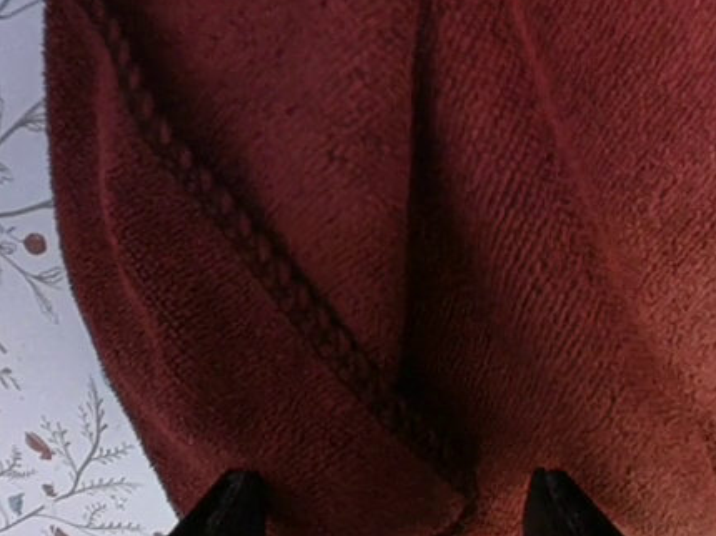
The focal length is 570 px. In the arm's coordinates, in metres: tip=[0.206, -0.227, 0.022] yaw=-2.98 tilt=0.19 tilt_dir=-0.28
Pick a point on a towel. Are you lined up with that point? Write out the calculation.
Towel: pixel (492, 150)
Where the gripper would land: (394, 497)
Error right in the picture ≈ 0.012 m
Error up in the picture ≈ 0.063 m
Picture right, in the arm's axes = (cos(yaw), sin(yaw)) = (cos(-2.98), sin(-2.98)) = (-0.987, -0.161)
Picture up, in the arm's axes = (-sin(yaw), cos(yaw)) = (0.161, -0.987)
Move = error right × picture right + error up × picture up = 0.012 × (-0.987, -0.161) + 0.063 × (0.161, -0.987) = (-0.002, -0.064) m
Target = tip + move = (0.206, -0.227) + (-0.002, -0.064) = (0.204, -0.291) m
Distance to move = √((-0.002)² + (-0.064)²) = 0.064 m
Lined up (within 0.02 m)? 0.064 ≥ 0.02, so no
